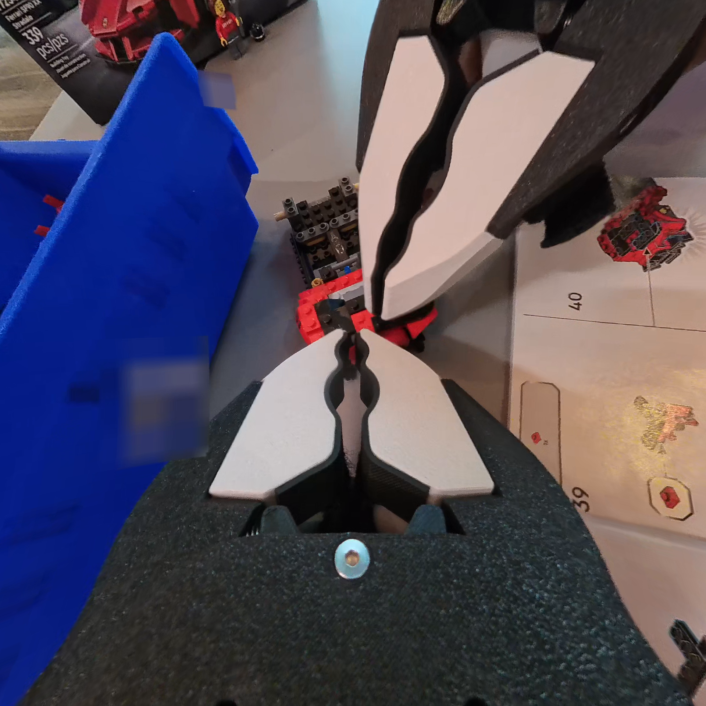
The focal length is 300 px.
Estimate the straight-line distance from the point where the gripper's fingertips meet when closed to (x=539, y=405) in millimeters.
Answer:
97

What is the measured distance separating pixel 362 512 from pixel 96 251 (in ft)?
0.498

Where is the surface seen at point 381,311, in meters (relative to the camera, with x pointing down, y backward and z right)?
(-0.019, -0.134, 0.013)

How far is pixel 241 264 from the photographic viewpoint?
0.636 feet

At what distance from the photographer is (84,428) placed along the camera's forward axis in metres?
0.110

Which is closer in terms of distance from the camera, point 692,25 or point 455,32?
point 692,25

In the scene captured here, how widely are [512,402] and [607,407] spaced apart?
0.040 metres

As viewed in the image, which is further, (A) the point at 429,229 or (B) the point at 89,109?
(B) the point at 89,109

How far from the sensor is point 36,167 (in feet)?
0.673

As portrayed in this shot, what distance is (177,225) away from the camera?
13.6 cm

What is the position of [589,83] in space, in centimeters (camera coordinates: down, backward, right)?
(-6.3, -7.0, 5.6)

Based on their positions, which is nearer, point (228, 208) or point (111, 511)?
point (111, 511)

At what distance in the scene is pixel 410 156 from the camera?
101 millimetres

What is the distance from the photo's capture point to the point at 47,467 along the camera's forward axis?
10.0cm

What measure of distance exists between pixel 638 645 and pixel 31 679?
18.8cm

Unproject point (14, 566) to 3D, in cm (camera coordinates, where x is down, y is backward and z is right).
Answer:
(6.9, -9.6, -10.9)

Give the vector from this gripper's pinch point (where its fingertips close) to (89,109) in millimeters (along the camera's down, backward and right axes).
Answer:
(-229, -144, -257)

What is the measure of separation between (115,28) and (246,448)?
401 millimetres

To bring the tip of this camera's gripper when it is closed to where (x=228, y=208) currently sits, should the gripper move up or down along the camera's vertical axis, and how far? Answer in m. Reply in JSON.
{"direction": "up", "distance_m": 0.074}

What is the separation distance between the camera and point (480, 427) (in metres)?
0.078

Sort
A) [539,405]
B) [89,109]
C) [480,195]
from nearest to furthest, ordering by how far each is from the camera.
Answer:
1. [480,195]
2. [539,405]
3. [89,109]

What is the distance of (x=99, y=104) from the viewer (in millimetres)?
290

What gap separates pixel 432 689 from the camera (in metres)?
0.037

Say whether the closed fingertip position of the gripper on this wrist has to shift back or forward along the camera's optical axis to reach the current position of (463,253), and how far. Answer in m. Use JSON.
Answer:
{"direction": "back", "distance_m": 0.047}

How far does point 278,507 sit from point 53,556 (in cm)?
11.3

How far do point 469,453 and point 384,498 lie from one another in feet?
0.077

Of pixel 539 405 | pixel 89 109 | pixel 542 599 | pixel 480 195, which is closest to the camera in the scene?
pixel 542 599
